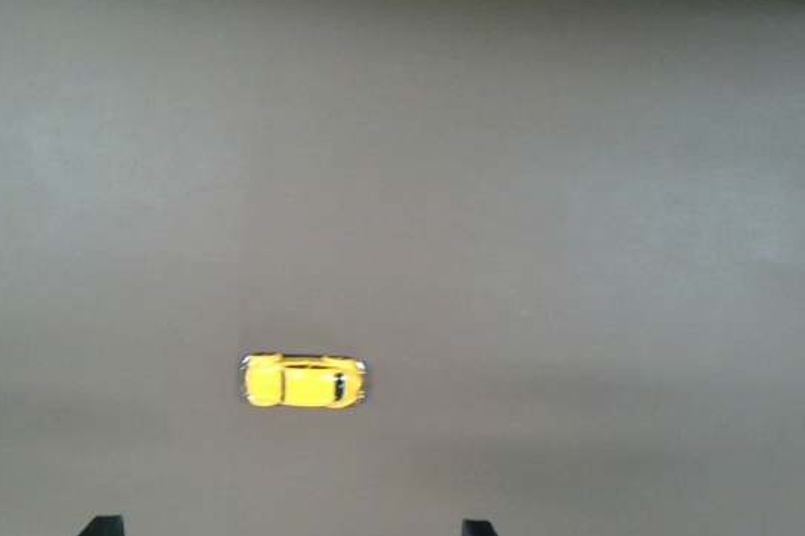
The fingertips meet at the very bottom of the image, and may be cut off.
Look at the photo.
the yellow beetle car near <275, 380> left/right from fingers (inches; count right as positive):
-1.6
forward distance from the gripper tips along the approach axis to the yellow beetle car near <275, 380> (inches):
13.4
